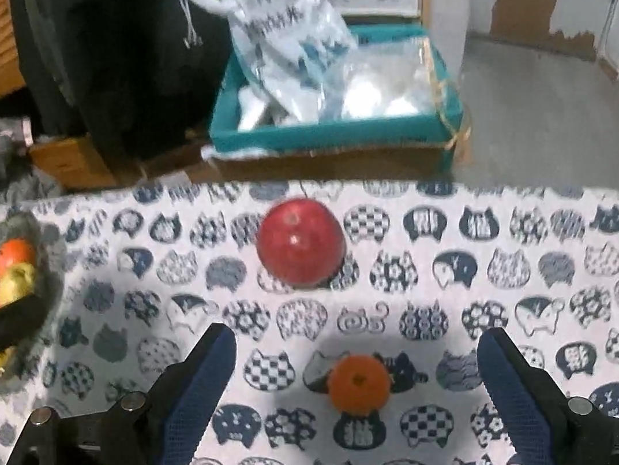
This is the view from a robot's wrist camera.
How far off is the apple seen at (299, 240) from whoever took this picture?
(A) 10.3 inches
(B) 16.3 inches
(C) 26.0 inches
A
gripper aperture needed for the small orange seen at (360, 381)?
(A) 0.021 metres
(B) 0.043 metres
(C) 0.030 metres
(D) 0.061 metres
B
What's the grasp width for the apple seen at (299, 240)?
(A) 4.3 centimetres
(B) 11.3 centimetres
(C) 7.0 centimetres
C
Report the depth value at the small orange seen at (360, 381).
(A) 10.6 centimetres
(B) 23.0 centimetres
B
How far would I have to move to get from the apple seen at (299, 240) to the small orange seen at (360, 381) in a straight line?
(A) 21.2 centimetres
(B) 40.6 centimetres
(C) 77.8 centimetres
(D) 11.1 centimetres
D
